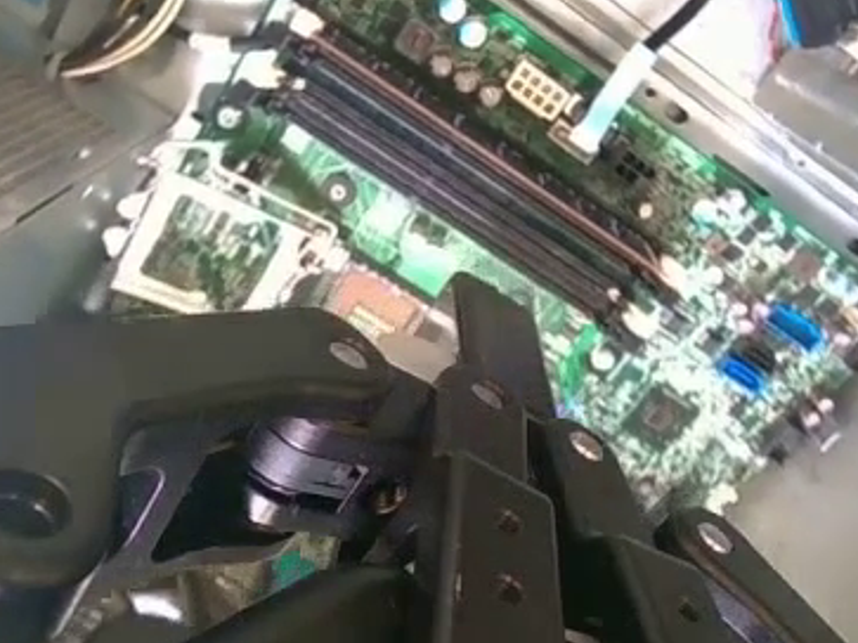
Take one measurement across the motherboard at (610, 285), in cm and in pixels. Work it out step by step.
Physical span ≈ 23.8 cm
Edge pixels: (235, 74), (832, 411)
Span in the image = √((832 - 235)² + (411 - 74)²) = 686 px
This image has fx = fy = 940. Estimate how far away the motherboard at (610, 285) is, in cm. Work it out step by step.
Depth = focal length × physical span / span in the image = 940 × 23.8 / 686 = 32.6 cm
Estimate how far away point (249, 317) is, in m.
0.11
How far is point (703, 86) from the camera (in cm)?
31.7
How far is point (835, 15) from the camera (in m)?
0.25
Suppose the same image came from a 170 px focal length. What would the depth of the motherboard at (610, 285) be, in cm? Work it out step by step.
Depth = focal length × physical span / span in the image = 170 × 23.8 / 686 = 5.9 cm
